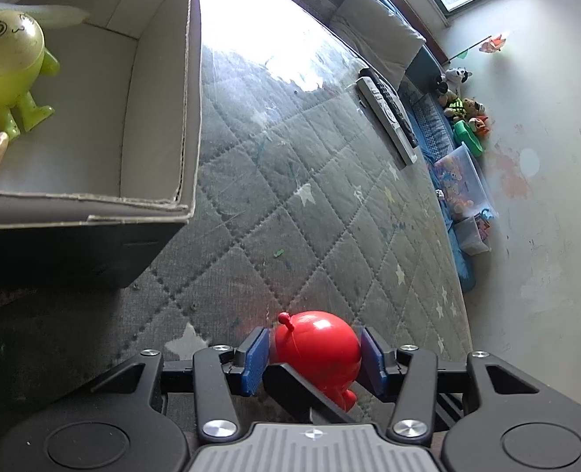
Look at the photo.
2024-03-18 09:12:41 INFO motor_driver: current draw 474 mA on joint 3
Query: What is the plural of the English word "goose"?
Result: Geese.
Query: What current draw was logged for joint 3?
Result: The logged current draw was 474 mA.
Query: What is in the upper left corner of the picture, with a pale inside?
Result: It is an open box with a green toy figure in it.
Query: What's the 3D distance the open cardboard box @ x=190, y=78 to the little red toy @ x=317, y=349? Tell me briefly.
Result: ~12.3 centimetres
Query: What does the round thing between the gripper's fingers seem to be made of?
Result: It seems to be made of shiny plastic or rubber.
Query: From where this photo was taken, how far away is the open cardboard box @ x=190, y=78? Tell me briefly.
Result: Depth: 11.2 centimetres.
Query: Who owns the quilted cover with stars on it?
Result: Can't tell from the photo.
